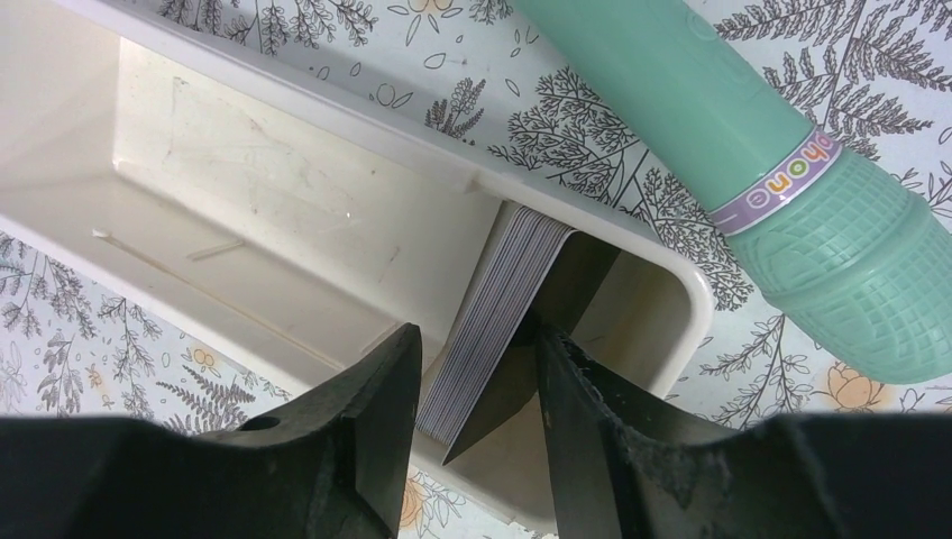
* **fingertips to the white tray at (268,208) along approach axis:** 7.4 centimetres
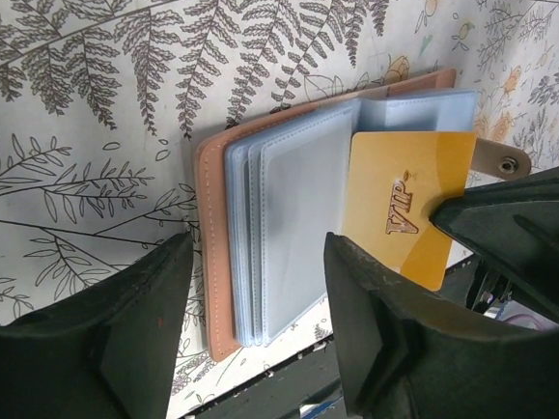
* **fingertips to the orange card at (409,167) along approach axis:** 4.1 centimetres
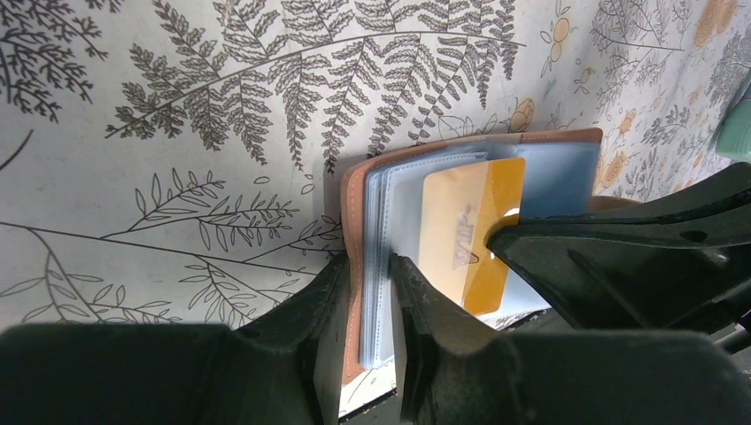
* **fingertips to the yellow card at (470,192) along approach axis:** 3.2 centimetres
